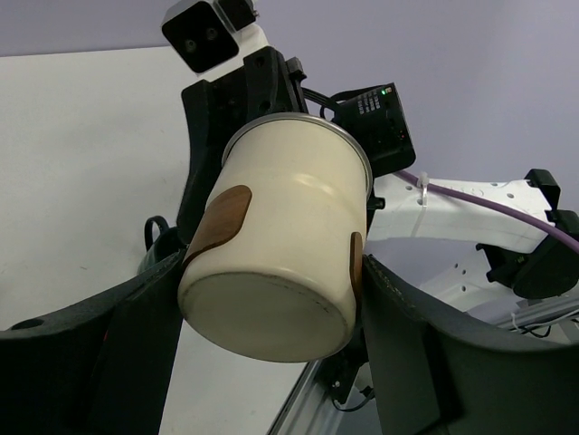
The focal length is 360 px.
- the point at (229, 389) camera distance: 50.2cm
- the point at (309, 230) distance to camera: 11.4cm
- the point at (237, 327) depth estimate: 12.5cm
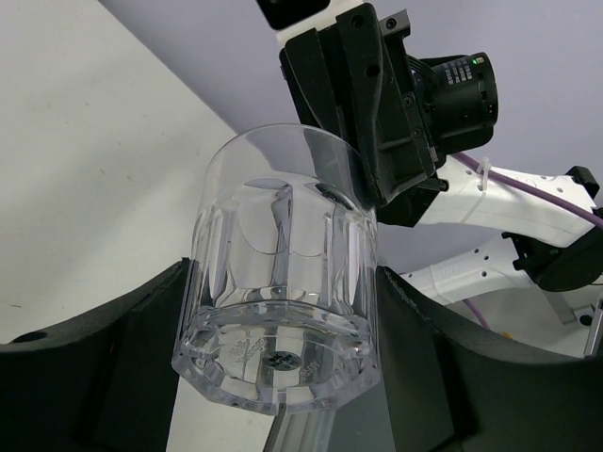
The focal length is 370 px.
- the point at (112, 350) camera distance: 8.2cm
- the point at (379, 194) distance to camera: 15.4cm
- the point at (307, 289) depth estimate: 10.7cm
